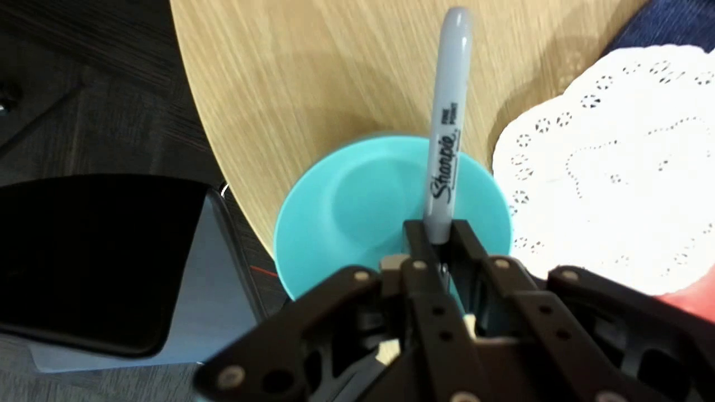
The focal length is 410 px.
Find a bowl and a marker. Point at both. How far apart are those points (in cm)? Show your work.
Bowl: at (357, 213), depth ≈ 34.3 cm
Marker: at (447, 128), depth ≈ 14.1 cm
Offset in the image plane ≈ 4.7 cm
Depth offset = 34.3 - 14.1 = 20.2 cm
Distance = √(offset in the image plane² + depth offset²) = √(4.7² + 20.2²) = 20.7 cm
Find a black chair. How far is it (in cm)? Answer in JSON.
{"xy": [100, 250], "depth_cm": 43.2}
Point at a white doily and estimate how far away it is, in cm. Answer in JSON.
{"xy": [614, 167], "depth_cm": 33.1}
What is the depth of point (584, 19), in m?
0.283
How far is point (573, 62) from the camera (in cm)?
29.7
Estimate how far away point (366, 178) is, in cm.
32.9
